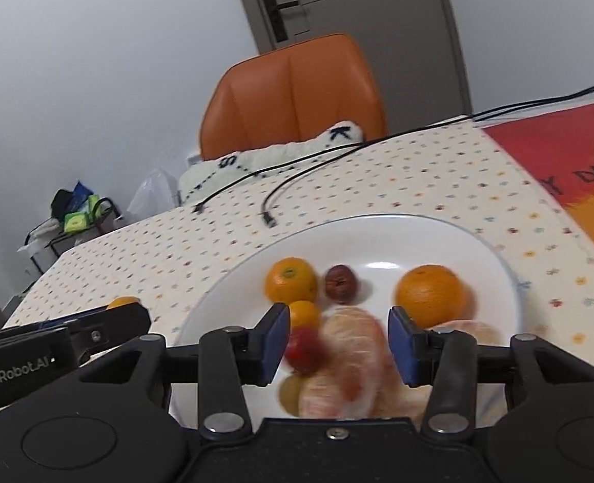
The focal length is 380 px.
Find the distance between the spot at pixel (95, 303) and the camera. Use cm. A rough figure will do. 41 cm
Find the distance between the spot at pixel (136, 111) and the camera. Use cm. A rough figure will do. 168 cm
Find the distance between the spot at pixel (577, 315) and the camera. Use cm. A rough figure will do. 18 cm
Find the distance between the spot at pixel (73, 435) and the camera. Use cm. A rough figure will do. 5 cm
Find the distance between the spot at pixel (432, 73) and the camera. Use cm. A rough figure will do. 155 cm
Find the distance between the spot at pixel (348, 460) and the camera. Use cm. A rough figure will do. 5 cm
